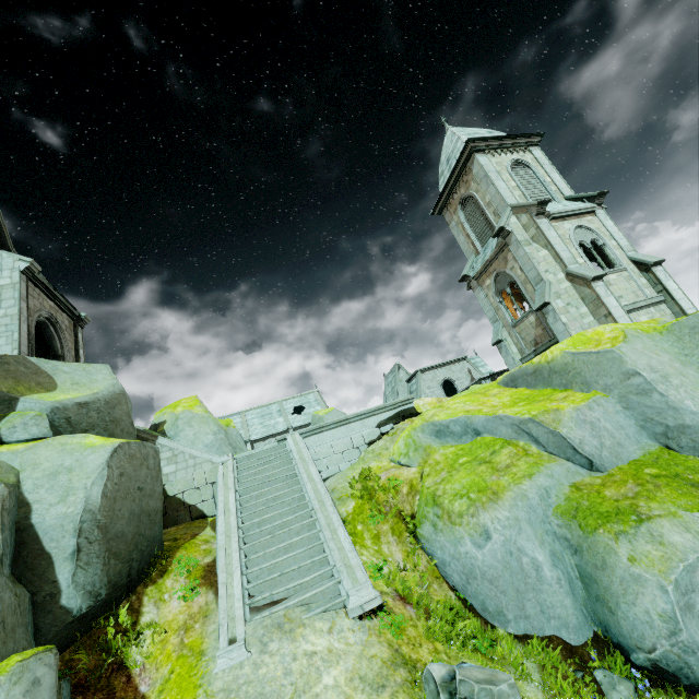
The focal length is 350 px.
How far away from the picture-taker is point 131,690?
616 cm

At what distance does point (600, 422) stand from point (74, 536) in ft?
40.3

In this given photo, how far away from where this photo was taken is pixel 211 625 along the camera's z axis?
716cm

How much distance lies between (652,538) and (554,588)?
209 centimetres

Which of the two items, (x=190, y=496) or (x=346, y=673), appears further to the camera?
(x=190, y=496)

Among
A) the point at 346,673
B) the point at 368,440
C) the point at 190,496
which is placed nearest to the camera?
the point at 346,673

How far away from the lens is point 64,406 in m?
9.55

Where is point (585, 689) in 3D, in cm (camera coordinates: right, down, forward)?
(413, 594, 610)

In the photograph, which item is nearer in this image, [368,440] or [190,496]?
[190,496]

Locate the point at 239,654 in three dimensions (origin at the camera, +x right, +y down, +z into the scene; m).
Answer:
(-2.00, 5.56, 6.37)

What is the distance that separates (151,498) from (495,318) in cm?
1987

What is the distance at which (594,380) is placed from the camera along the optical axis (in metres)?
10.3

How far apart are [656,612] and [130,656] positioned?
31.3ft

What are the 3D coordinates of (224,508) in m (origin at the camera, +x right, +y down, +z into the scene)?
(-3.68, 4.68, 10.30)

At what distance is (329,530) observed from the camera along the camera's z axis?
8891mm

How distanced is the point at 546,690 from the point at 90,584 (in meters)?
8.69

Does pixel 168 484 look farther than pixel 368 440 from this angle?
No

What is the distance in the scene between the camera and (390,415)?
589 inches

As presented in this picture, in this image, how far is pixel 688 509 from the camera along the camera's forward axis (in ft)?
22.5

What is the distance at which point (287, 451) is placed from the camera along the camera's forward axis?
12.8 meters

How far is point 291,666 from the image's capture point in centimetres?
605

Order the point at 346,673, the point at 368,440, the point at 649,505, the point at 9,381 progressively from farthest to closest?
the point at 368,440
the point at 9,381
the point at 649,505
the point at 346,673

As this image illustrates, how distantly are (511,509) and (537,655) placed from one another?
259 cm
